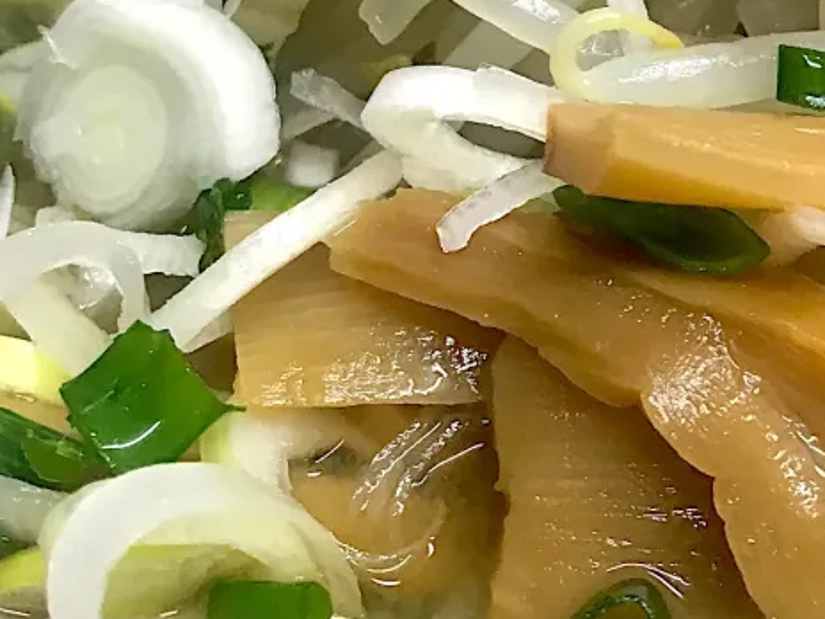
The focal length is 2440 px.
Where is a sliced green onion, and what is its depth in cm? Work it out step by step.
Location: (669, 232)
Endpoints: (555, 203), (767, 255)
Size in the image = √((767 - 555)² + (255 - 203)²) = 218 px
Real size ≈ 1.7 cm
Distance = focal length × real size / size in the image = 2440 × 1.7 / 218 = 19.0 cm
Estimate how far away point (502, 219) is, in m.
0.19
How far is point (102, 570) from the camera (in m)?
0.19
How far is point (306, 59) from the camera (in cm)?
23.0
